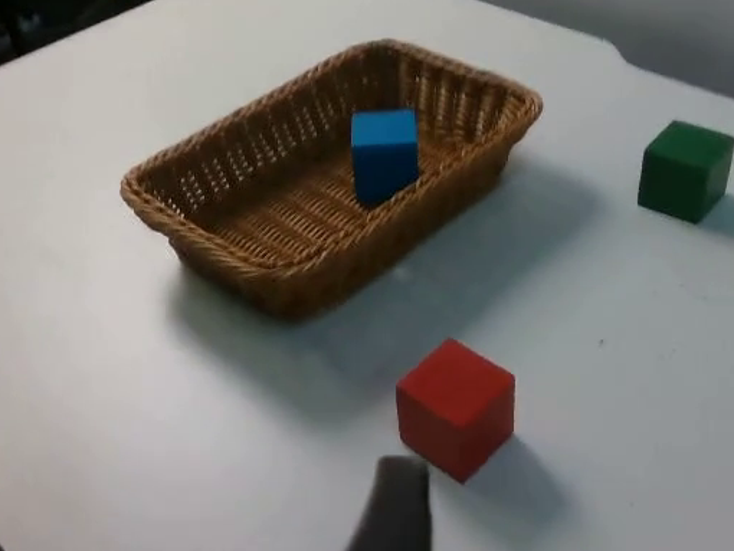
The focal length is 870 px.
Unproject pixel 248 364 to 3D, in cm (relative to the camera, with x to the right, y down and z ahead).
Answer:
(-8.0, 6.0, 58.9)

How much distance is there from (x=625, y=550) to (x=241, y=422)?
23.9 centimetres

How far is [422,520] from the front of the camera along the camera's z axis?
0.327ft

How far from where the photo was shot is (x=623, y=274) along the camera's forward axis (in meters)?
0.626

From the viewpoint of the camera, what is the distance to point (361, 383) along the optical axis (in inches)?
22.32

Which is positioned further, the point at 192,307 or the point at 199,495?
the point at 192,307

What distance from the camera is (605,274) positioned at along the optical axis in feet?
2.061

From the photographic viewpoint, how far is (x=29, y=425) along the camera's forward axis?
0.565 meters

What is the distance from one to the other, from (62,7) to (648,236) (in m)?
2.854

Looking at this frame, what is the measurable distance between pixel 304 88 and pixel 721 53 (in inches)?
16.27

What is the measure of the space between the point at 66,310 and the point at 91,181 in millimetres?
167

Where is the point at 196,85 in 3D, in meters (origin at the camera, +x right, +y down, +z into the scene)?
(-0.172, -0.192, 0.891)

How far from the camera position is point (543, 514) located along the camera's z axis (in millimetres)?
483

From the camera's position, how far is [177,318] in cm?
62.9

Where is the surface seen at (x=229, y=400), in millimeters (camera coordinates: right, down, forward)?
(-89, 81, 566)

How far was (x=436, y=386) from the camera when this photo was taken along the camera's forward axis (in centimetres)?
49.3

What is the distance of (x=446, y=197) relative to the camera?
0.651m

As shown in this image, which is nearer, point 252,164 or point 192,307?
point 192,307

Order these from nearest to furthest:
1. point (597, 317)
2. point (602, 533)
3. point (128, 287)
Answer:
1. point (602, 533)
2. point (597, 317)
3. point (128, 287)

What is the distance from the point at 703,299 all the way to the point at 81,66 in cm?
67.7

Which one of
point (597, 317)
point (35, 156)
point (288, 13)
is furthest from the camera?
point (288, 13)

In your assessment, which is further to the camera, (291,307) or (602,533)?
(291,307)

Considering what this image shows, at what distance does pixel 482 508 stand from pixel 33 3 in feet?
9.672
